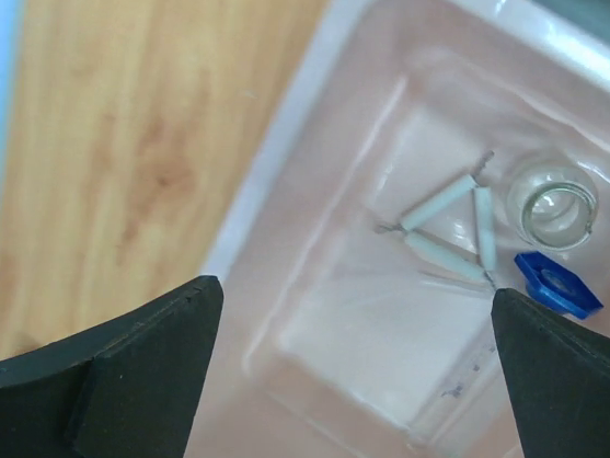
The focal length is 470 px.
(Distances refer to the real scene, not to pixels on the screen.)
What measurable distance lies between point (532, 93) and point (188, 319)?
0.24 meters

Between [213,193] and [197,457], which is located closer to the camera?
[197,457]

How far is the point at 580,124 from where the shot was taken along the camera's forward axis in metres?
0.27

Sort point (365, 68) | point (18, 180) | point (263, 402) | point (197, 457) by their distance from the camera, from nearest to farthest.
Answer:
point (365, 68) < point (197, 457) < point (263, 402) < point (18, 180)

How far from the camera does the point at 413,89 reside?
0.959 ft

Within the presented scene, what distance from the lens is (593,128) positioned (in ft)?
0.86

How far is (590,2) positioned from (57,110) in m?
0.39

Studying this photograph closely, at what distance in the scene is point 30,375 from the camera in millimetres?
76

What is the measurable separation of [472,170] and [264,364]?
0.716ft

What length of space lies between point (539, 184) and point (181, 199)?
0.26 meters

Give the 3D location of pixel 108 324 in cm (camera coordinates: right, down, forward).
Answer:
(-4.2, 2.1, 10.7)

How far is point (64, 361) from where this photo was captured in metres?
0.09

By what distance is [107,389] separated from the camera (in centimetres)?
8.8

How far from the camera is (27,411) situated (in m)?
0.07

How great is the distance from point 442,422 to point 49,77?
40.7 cm

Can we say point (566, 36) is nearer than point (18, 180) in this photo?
Yes

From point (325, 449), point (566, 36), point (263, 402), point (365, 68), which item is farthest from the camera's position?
point (263, 402)

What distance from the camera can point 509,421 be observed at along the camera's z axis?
326 millimetres

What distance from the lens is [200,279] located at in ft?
0.47

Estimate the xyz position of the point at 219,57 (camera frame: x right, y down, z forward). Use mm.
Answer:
(-59, -120, 339)

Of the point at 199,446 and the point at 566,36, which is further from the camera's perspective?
the point at 199,446

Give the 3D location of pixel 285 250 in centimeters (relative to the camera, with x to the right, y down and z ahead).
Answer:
(-1.4, 1.6, 35.1)

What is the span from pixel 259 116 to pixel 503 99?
164 millimetres
